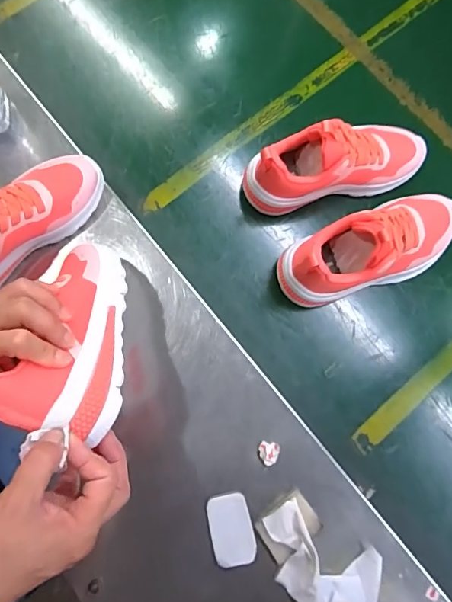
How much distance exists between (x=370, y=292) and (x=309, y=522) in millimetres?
247

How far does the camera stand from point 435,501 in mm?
491

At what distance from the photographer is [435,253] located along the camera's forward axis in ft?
1.643

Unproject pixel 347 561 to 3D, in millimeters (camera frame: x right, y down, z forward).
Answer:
(112, 239, 455)

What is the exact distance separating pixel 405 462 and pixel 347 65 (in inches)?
19.05

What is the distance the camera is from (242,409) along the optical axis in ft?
1.542

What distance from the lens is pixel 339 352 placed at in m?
0.515

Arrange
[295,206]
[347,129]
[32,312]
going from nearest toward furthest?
[32,312] < [347,129] < [295,206]

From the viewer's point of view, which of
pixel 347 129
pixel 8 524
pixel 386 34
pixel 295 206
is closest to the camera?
pixel 8 524

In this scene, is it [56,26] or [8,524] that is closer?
[8,524]

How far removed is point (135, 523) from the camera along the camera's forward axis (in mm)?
452

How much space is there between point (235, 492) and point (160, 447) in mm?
85

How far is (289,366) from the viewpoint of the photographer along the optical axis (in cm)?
50.2

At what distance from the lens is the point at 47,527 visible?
27.4 centimetres

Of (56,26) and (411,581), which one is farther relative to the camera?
(56,26)

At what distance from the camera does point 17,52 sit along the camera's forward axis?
21.25 inches

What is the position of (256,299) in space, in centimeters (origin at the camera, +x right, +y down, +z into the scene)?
(3.4, -0.6, 52.2)

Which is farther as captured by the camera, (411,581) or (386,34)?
(386,34)

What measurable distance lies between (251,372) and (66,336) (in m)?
0.213

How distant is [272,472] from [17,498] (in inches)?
10.29

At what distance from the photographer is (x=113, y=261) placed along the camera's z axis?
1.348ft

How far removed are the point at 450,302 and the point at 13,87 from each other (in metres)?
0.584

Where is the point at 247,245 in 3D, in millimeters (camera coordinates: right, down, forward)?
(25, -71, 534)
